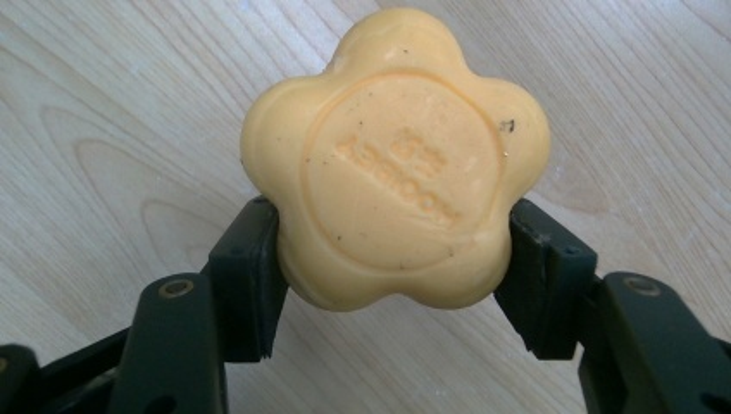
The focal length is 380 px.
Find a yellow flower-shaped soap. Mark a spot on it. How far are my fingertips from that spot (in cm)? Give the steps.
Where the fingertips would meet: pixel (394, 228), depth ~ 11.2 cm
Yellow flower-shaped soap: pixel (393, 144), depth ~ 6.6 cm
Forward = object depth - fingertip depth = 6.6 - 11.2 = -4.6 cm
Right of the fingertips ~ -0.4 cm
Down from the fingertips ~ -1.8 cm
Straight-line distance = sqrt(forward**2 + right**2 + down**2) = sqrt((-4.6)**2 + (-0.4)**2 + (-1.8)**2) = 5.0 cm
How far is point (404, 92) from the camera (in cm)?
6.6
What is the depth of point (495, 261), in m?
0.074
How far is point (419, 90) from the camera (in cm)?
6.6
